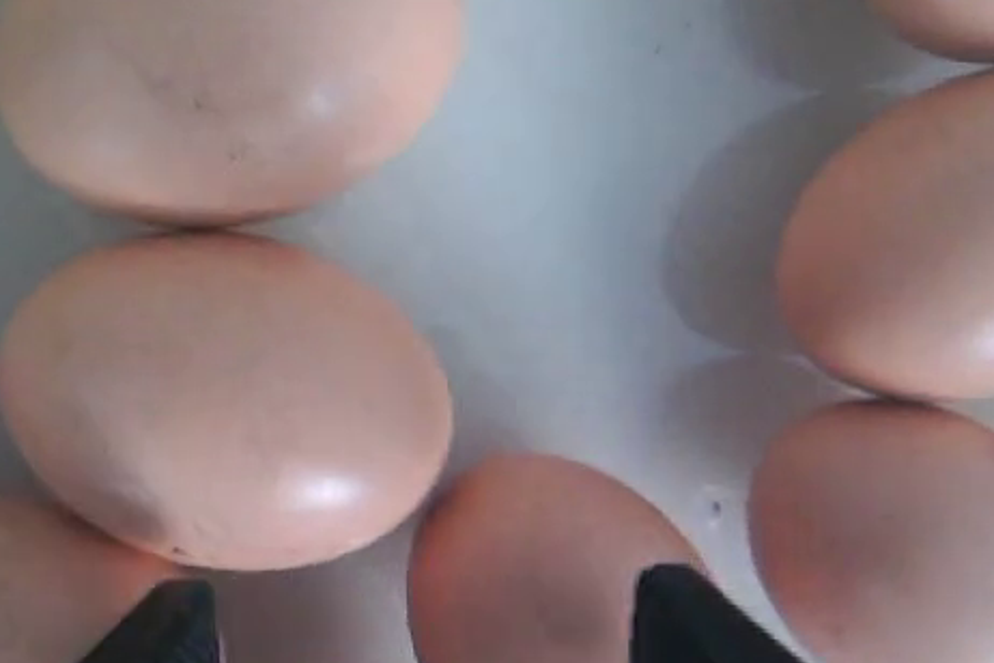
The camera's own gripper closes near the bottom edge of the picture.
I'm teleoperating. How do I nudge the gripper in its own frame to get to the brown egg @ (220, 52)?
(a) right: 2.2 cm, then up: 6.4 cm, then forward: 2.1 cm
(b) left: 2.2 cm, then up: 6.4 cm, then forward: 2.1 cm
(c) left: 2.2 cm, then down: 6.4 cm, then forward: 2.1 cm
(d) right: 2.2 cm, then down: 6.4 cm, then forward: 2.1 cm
(b) left: 2.2 cm, then up: 6.4 cm, then forward: 2.1 cm
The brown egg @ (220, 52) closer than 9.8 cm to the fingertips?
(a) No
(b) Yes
(b) Yes
